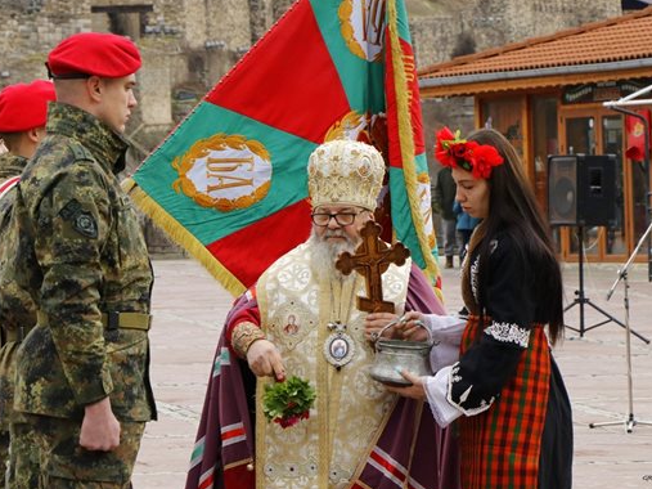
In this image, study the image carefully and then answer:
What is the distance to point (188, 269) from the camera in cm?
2767

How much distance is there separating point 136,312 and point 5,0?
163 ft

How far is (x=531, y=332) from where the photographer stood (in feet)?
18.3

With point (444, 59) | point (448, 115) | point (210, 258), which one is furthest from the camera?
point (444, 59)

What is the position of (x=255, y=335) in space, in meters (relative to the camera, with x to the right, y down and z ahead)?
(-0.22, 0.28, 5.83)

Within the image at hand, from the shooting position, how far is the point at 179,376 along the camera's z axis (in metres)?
13.1

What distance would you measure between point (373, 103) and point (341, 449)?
1693 mm

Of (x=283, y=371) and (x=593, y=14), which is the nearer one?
(x=283, y=371)

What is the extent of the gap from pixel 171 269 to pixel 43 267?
23.0 meters

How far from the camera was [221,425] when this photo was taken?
6027mm

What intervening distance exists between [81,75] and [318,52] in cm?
215

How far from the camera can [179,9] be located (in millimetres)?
59060

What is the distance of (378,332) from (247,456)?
596 mm

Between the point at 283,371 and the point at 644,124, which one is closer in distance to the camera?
the point at 283,371

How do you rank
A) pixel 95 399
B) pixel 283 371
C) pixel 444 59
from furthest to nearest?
pixel 444 59 → pixel 283 371 → pixel 95 399

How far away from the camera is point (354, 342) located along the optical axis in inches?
234

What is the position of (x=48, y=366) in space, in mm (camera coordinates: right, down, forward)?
(-725, 317, 5003)

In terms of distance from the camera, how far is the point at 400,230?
6902 mm

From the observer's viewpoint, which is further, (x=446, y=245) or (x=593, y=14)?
(x=593, y=14)

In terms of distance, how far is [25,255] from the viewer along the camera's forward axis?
16.5 feet

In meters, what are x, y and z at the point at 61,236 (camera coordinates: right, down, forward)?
(-0.67, -0.02, 4.88)

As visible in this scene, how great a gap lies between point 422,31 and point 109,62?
52.5 m

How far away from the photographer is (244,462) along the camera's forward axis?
236 inches
